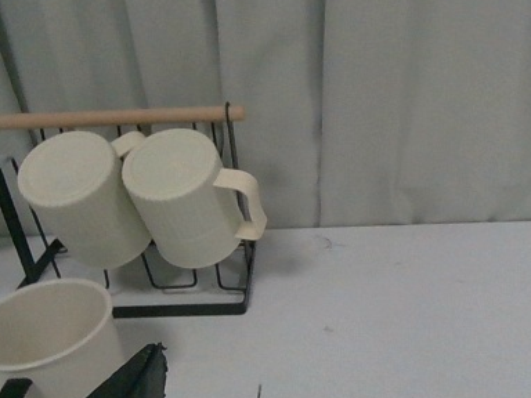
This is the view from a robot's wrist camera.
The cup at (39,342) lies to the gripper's left.
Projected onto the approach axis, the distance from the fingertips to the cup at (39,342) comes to 0.237 m.
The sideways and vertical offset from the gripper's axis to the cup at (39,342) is 0.223 m to the left and 0.215 m down.
